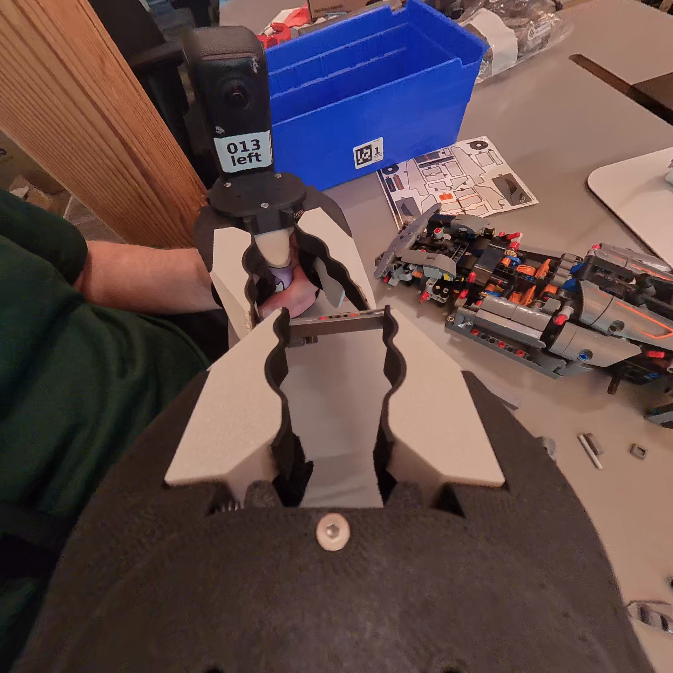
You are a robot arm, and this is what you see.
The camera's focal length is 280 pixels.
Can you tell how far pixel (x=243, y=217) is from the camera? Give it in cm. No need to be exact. about 20 cm
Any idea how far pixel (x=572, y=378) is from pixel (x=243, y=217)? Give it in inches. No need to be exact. about 12 in
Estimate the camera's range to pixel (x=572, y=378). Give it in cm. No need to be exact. about 24 cm
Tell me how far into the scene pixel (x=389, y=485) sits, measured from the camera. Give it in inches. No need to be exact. about 9 in
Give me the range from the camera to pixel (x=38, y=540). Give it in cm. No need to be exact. about 16 cm
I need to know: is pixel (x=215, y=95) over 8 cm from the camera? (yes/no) yes
